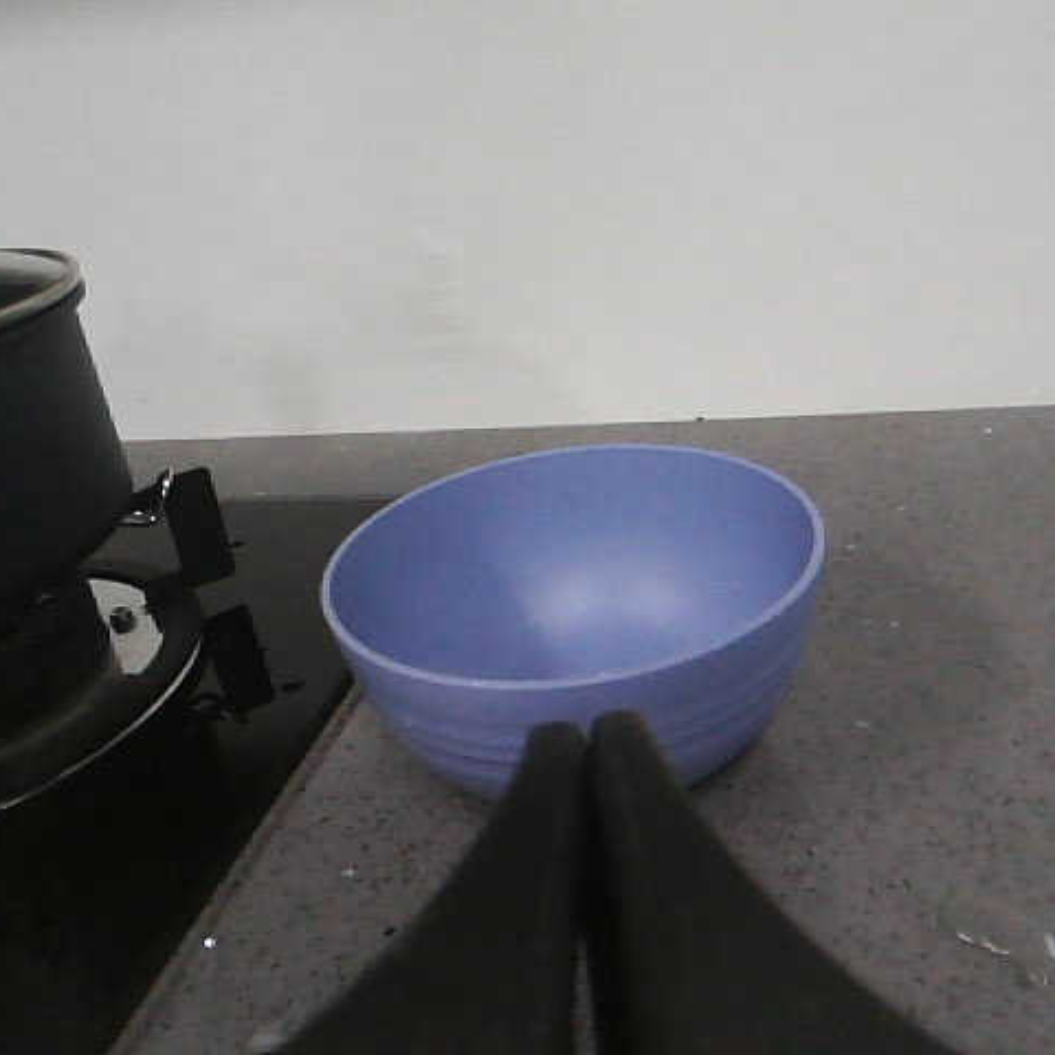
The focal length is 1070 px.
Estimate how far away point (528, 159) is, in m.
0.557
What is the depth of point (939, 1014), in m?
0.250
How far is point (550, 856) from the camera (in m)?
0.084
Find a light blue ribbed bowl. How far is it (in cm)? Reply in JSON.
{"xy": [574, 607], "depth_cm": 39.3}
